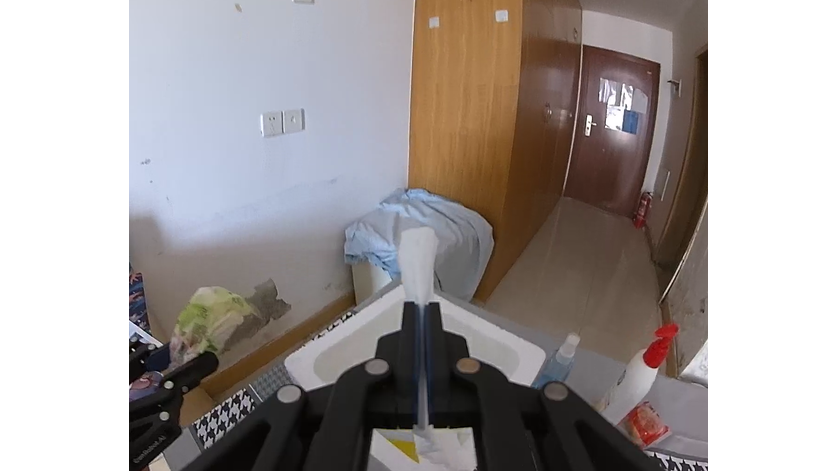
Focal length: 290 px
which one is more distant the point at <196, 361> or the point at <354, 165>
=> The point at <354, 165>
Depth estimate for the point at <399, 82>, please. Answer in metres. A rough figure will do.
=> 1.3 meters
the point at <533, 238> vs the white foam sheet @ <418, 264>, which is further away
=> The point at <533, 238>
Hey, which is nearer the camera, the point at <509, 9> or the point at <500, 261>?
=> The point at <509, 9>
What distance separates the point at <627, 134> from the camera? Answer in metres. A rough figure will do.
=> 2.6 meters
